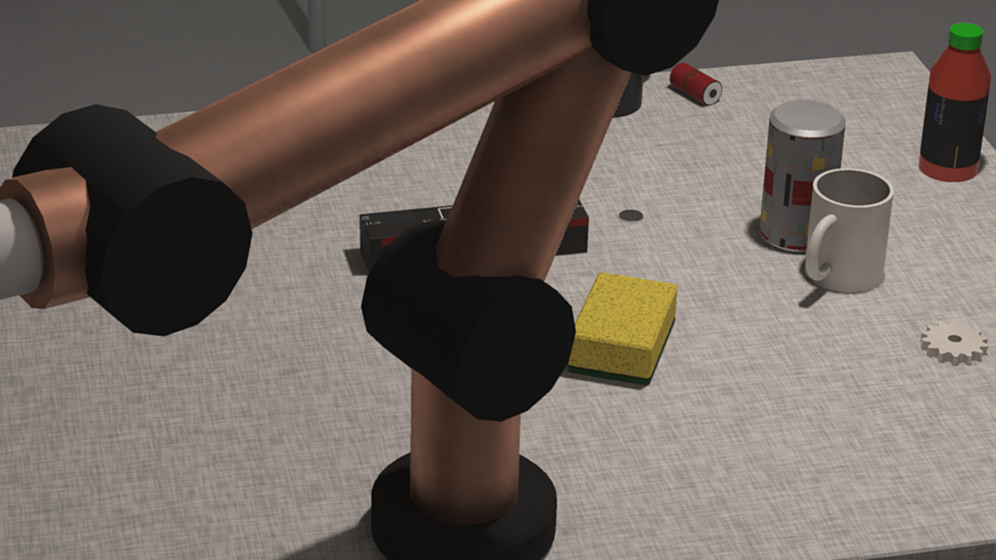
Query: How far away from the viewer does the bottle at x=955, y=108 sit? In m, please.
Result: Roughly 2.30 meters from the viewpoint.
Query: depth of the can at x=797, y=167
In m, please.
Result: 2.18 meters.
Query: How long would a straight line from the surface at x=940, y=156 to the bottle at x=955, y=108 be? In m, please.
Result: Best guess: 0.05 meters.
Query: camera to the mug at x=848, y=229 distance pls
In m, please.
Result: The camera is 2.14 meters from the mug at x=848, y=229.
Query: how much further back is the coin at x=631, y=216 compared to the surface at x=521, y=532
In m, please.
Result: Roughly 0.46 meters farther from the camera.
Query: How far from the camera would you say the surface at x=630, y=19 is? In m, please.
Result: About 1.66 meters.
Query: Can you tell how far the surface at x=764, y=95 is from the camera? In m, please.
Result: 2.49 meters.
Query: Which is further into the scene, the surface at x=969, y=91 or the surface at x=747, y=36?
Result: The surface at x=747, y=36 is the more distant one.
